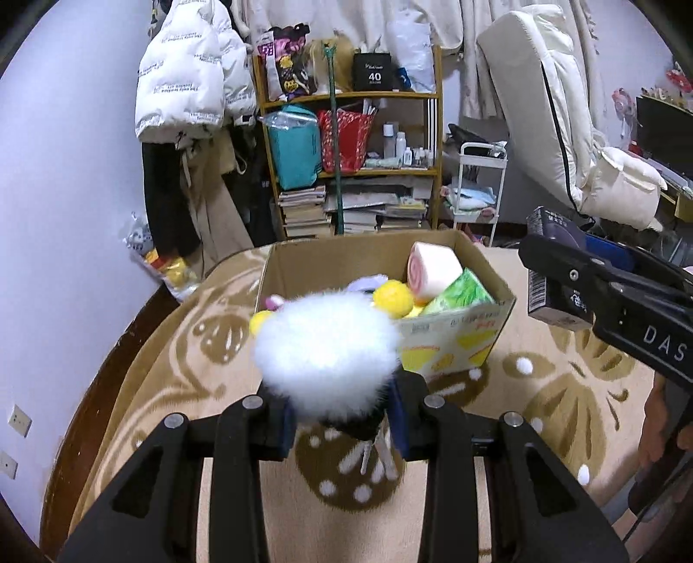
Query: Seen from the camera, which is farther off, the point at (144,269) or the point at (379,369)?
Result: the point at (144,269)
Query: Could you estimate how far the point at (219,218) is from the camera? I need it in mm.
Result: 994 mm
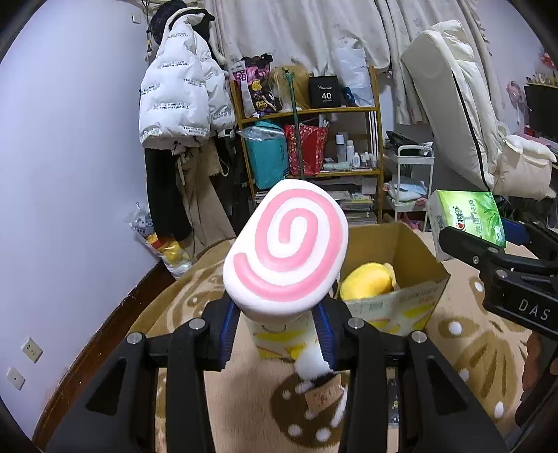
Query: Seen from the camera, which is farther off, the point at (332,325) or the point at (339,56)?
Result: the point at (339,56)
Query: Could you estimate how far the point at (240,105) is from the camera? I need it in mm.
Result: 919 mm
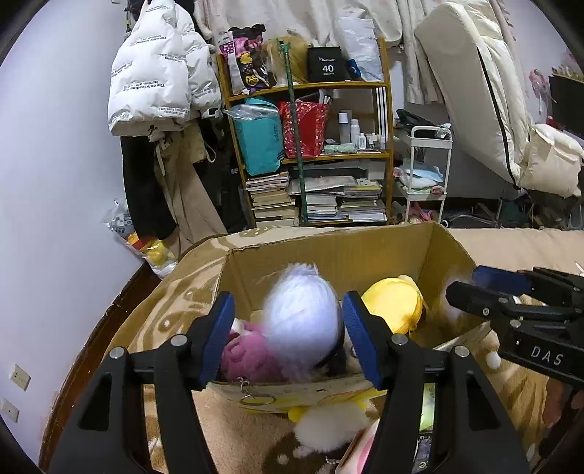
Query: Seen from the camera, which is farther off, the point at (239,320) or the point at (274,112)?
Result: the point at (274,112)
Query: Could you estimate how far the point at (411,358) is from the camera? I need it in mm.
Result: 61 mm
